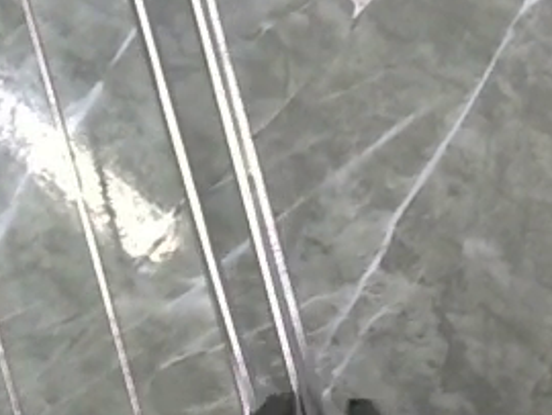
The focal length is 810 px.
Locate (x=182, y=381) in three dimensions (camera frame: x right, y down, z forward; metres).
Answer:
(-0.028, 0.053, 0.241)

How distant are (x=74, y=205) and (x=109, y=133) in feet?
0.078

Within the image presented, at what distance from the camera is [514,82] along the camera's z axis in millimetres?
257

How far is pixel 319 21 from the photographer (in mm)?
256

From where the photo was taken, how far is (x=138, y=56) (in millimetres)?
252

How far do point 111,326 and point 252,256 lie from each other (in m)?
0.047

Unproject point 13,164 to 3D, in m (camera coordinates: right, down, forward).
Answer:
(-0.077, -0.012, 0.247)

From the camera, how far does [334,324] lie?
0.804ft

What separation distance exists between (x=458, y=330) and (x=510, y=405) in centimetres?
2.9

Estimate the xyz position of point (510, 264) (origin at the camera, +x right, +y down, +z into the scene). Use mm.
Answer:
(74, 18, 250)

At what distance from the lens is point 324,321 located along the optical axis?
24.5cm

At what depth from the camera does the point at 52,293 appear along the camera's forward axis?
0.243m

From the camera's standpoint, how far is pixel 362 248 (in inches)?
9.77

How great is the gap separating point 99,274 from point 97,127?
4.4 cm

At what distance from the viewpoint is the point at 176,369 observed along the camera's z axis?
0.792 ft

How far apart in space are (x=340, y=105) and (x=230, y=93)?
0.034m

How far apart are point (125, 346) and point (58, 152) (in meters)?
0.061

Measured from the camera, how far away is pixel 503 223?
0.251 meters
